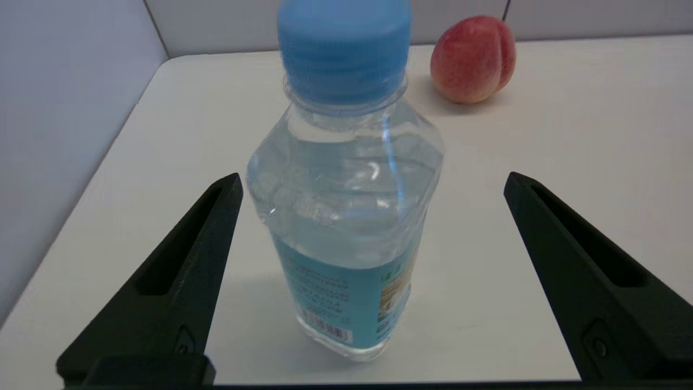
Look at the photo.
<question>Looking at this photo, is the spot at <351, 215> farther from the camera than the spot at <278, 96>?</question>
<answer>No.</answer>
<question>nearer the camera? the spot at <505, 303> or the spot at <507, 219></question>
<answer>spot at <505, 303></answer>
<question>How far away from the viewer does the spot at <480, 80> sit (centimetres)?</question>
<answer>31.1</answer>
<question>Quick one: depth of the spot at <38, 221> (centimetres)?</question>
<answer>24.3</answer>
